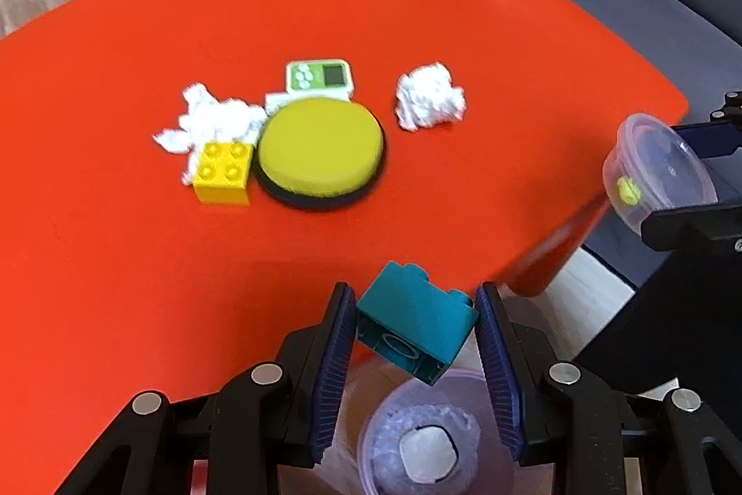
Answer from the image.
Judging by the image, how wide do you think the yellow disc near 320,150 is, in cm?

7.2

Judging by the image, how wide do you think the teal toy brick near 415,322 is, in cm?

3.1

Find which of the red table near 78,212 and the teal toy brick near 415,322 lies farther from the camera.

red table

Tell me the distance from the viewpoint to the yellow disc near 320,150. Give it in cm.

21.9

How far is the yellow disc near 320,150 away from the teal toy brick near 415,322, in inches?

5.3

